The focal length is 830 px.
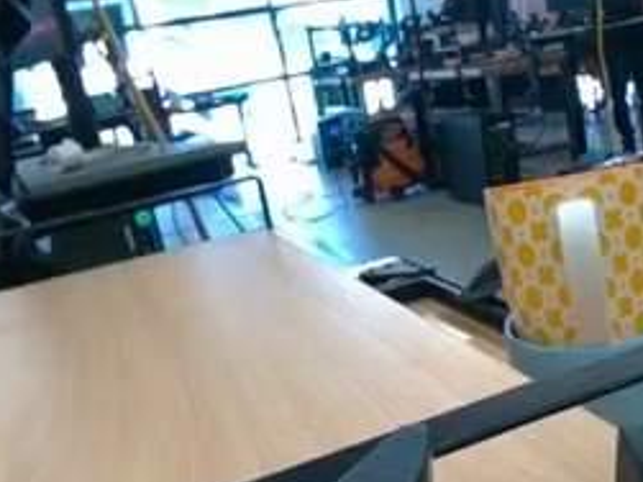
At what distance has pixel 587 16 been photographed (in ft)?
14.904

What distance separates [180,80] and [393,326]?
15.474 ft

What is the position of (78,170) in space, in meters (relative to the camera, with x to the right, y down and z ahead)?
(-0.336, -0.096, 1.261)

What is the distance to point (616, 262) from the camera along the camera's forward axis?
388 mm

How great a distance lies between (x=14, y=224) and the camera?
73.5 cm

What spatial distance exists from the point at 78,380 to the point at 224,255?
173 millimetres

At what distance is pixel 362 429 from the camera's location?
23.5cm

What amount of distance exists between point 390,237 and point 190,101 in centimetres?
132.6

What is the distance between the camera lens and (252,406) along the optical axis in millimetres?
269

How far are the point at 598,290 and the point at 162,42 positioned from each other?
15.323ft

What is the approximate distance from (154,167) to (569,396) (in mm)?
1099

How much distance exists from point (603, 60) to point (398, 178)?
142.6cm

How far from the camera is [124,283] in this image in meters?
0.479

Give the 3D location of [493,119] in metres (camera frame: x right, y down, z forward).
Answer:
(1.021, -0.717, 4.907)

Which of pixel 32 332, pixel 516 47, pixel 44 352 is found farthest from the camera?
pixel 516 47

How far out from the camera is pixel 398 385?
0.258 m

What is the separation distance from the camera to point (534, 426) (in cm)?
21.0

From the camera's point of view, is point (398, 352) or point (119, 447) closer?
point (119, 447)

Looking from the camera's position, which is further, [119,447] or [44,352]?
[44,352]

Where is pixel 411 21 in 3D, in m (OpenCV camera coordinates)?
(0.529, -1.249, 4.870)

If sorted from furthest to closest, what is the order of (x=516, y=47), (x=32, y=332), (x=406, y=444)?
(x=516, y=47) → (x=32, y=332) → (x=406, y=444)

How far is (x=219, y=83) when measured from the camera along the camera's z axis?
4.911m

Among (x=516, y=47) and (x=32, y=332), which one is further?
(x=516, y=47)
